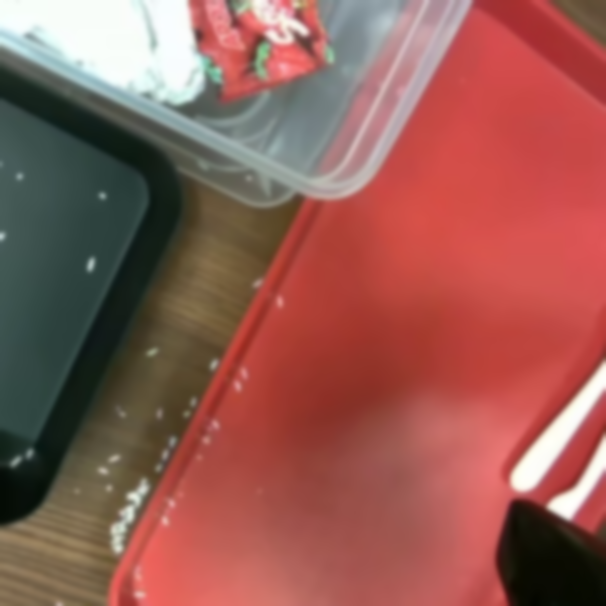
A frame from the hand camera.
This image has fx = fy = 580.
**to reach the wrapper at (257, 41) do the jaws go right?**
yes

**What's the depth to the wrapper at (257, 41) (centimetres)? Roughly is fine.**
approximately 23 cm

